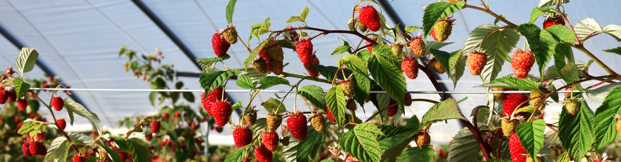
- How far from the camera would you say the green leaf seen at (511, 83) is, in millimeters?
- 794 mm
